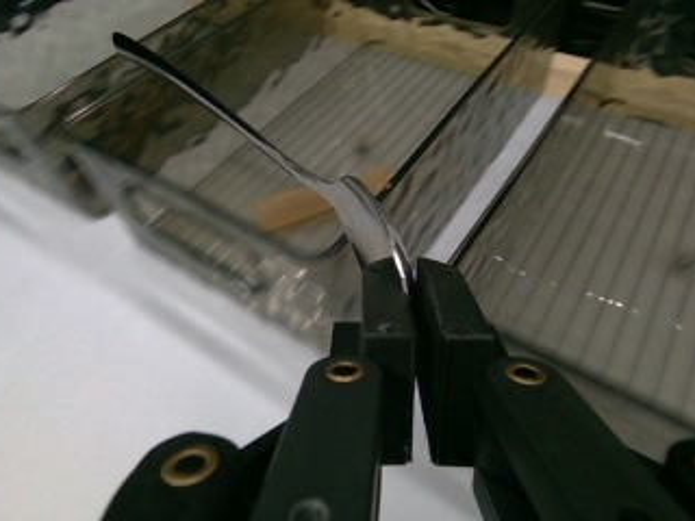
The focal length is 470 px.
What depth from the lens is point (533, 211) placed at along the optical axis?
254 millimetres

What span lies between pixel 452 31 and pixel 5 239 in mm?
328

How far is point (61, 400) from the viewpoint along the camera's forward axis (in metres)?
0.22

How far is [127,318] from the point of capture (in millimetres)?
241

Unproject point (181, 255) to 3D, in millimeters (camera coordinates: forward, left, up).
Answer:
(234, 81, 3)

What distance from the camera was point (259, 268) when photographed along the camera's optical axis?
7.30 inches

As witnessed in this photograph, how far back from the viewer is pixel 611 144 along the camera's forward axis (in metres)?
0.29

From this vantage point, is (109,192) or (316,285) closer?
(316,285)

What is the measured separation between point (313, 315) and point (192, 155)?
164mm

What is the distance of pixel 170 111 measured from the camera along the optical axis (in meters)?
0.29

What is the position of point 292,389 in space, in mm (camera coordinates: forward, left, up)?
(207, 24, -57)

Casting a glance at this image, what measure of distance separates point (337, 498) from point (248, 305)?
19.0 cm

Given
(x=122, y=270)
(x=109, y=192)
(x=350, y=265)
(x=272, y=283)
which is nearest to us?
(x=350, y=265)

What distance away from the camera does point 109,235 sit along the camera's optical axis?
0.916 feet

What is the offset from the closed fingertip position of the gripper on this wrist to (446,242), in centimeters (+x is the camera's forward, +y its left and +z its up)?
(13.9, -4.1, 1.6)

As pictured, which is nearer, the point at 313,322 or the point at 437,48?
the point at 313,322

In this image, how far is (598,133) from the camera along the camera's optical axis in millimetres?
293

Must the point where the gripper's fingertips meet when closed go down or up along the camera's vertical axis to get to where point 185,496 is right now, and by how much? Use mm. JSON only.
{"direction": "down", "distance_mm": 18}

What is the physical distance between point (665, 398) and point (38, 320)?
29.7 centimetres

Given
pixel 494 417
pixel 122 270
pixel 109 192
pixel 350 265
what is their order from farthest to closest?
pixel 122 270
pixel 109 192
pixel 350 265
pixel 494 417

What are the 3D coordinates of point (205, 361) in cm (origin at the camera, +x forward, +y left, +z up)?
(22.0, 6.6, -4.7)

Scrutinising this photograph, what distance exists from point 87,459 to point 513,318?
19.5 cm

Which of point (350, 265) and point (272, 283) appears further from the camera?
point (272, 283)

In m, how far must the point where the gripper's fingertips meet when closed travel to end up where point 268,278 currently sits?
0.09

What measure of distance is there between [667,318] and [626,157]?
113 millimetres

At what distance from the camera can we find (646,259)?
0.23 m

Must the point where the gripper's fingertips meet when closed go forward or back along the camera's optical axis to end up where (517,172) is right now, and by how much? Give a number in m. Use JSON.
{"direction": "forward", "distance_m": 0.057}
